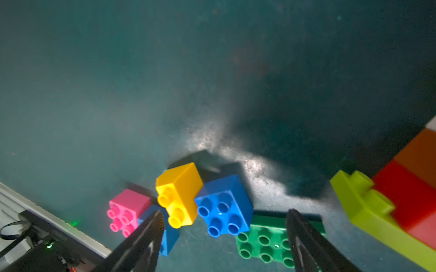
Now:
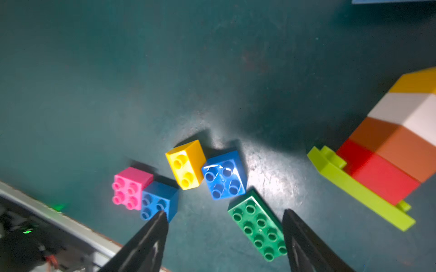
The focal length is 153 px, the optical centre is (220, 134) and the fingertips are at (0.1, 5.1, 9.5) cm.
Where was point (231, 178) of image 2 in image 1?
[229, 213]
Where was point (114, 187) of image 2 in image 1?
[109, 215]
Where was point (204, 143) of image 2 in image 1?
[201, 165]
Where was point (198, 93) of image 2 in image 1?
[185, 107]
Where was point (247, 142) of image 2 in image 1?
[249, 164]
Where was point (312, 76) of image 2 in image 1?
[333, 75]
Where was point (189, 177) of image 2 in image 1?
[179, 215]
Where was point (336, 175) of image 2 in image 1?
[381, 230]
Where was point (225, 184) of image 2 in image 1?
[224, 218]
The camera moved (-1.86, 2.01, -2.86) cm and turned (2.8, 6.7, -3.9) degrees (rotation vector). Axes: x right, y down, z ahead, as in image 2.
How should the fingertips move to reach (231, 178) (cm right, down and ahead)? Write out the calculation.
Same point in image 1: (229, 213)
Lens distortion: small
Without the rotation = (229, 213) rotated by (-2.8, -6.7, 3.9) degrees = (205, 223)
Disparity in y = 223 - 178 = 45 px
Pixels from centre = 223 - 134 = 89 px
Depth = (focal length · move down - pixels from centre · move ahead) / disparity = (153 · 2.01 - 89 · (-2.86)) / 45 = (307.53 - (-254.54)) / 45 = 562.07 / 45 = 12.5 cm
Right of the camera ≈ 0.9 cm
Down from the camera ≈ 3.4 cm
Offset = (right, down, depth) - fingertips = (0.9, 3.4, 12.5) - (0.1, 5.1, 9.5) = (0.8, -1.7, 3.0) cm
Between the fingers? no
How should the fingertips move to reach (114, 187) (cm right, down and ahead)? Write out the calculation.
Same point in image 1: (109, 215)
Lens distortion: small
Without the rotation = (109, 215) rotated by (-2.8, -6.7, 3.9) degrees = (69, 225)
Disparity in x = 69 - 114 = -45 px
Pixels from centre = 69 - 220 = -151 px
Depth = (focal length · move right - pixels from centre · move ahead) / disparity = (153 · (-1.86) - (-151) · (-2.86)) / (-45) = (-284.58 - 431.86) / (-45) = -716.44 / (-45) = 15.9 cm
Right of the camera ≈ -11.0 cm
Down from the camera ≈ 5.2 cm
Offset = (right, down, depth) - fingertips = (-11.0, 5.2, 15.9) - (0.1, 5.1, 9.5) = (-11.1, 0.1, 6.4) cm
Between the fingers? no
